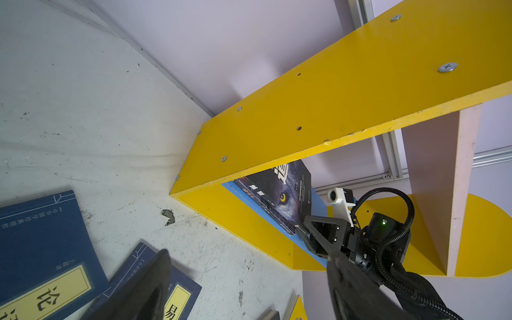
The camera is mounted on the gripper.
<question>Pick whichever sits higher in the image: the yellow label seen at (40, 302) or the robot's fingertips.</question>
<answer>the robot's fingertips</answer>
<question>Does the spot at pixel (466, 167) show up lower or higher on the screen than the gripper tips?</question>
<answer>higher</answer>
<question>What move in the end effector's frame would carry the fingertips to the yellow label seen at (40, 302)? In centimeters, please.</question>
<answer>left by 21.9 centimeters, down by 12.3 centimeters, forward by 4.5 centimeters</answer>
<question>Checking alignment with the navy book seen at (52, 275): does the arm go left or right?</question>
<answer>left</answer>
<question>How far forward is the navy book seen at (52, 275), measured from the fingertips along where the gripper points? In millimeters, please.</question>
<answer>66 millimeters</answer>
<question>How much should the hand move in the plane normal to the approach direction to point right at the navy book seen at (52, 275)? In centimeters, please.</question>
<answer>left by 22.1 centimeters, down by 11.3 centimeters</answer>
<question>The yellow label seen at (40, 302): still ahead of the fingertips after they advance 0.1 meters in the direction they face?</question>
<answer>no</answer>
